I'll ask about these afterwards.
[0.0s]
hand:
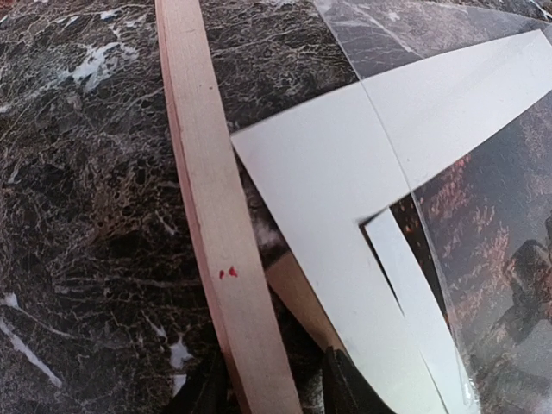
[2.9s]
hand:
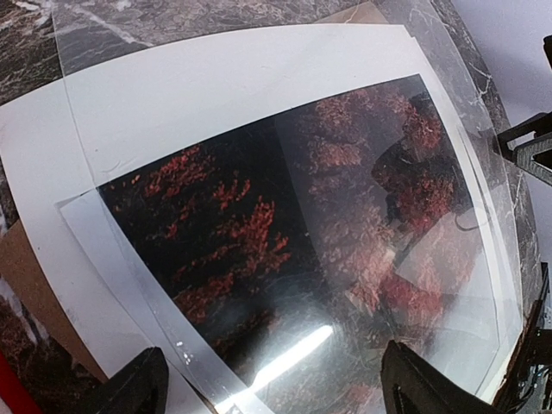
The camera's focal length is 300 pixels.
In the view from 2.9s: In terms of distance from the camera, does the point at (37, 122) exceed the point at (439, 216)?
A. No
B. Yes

A

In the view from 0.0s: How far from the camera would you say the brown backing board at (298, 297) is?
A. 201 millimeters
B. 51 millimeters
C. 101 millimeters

C

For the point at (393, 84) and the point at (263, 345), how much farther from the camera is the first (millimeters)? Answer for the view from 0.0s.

26 millimeters.

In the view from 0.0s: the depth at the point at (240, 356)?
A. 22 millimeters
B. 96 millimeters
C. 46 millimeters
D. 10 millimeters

B

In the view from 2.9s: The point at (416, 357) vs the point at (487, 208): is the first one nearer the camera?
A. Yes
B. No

A

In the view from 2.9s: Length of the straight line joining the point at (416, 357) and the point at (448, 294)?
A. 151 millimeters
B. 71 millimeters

A

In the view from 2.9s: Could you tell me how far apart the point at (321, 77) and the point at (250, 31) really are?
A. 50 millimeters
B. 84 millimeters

A

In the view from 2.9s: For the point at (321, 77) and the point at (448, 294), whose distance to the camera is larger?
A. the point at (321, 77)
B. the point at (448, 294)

B

